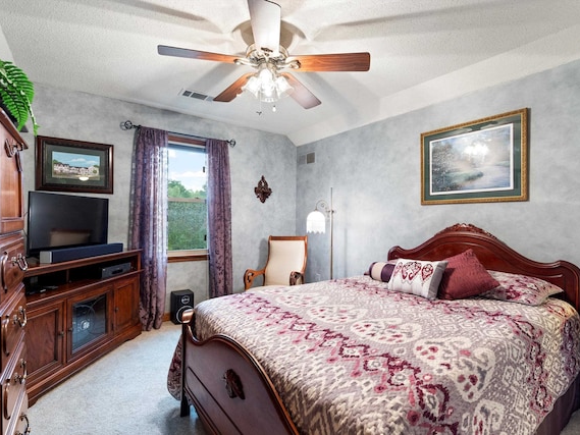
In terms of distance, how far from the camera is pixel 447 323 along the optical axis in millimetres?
1700

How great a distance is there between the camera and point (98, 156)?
354 cm

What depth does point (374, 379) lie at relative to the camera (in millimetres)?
1105

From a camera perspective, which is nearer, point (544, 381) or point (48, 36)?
point (544, 381)

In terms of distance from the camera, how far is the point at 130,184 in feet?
12.3

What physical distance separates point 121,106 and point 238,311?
10.1 feet

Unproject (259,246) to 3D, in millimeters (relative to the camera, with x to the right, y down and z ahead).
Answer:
(-472, 446, 4727)

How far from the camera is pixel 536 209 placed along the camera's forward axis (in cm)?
242

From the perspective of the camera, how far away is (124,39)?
2369mm

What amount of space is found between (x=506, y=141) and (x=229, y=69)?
255 cm

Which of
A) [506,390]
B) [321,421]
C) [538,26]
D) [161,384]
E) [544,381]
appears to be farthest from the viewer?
[161,384]

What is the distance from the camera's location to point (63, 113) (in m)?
3.34

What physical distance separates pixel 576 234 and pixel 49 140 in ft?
16.1

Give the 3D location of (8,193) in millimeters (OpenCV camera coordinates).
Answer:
(-1055, -92, 1167)

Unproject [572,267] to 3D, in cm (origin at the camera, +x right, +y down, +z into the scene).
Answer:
(210, 37, 218)

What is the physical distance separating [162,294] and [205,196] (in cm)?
143

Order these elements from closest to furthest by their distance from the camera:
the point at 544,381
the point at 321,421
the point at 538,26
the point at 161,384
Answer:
the point at 321,421 < the point at 544,381 < the point at 538,26 < the point at 161,384

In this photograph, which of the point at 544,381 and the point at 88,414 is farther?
the point at 88,414

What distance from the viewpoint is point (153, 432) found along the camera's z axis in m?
1.95

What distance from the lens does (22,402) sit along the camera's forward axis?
4.34ft

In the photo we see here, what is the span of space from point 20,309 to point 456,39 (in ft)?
10.3

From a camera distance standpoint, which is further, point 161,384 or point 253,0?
point 161,384

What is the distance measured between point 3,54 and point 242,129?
2590 millimetres
